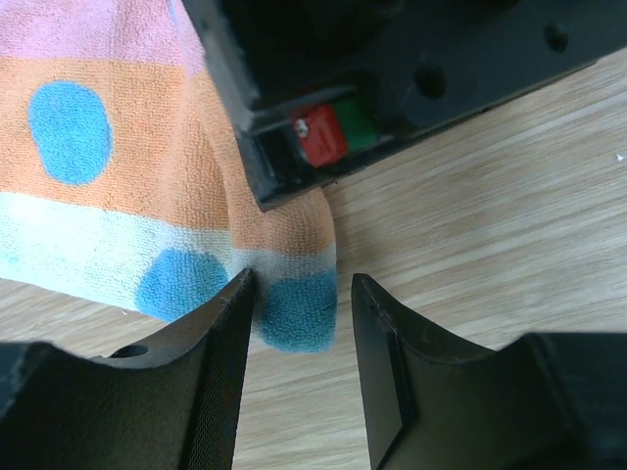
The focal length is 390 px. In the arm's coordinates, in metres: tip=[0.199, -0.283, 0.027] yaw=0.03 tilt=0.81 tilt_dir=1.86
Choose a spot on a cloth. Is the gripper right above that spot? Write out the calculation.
Cloth: pixel (129, 211)
Spot straight below the gripper: (305, 284)
Offset right in the picture ≈ -0.076 m
Offset up in the picture ≈ 0.027 m
Picture right, in the arm's axes = (cos(yaw), sin(yaw)) = (cos(0.03), sin(0.03)) = (1.000, 0.030)
Picture up, in the arm's axes = (-sin(yaw), cos(yaw)) = (-0.030, 1.000)
Move = offset right × picture right + offset up × picture up = -0.076 × (1.000, 0.030) + 0.027 × (-0.030, 1.000) = (-0.077, 0.025) m
Goal = tip + move = (0.199, -0.283) + (-0.077, 0.025) = (0.122, -0.258) m
Length of the move = √((-0.077)² + 0.025²) = 0.081 m
Lined up (within 0.02 m)? 0.081 ≥ 0.02, so no
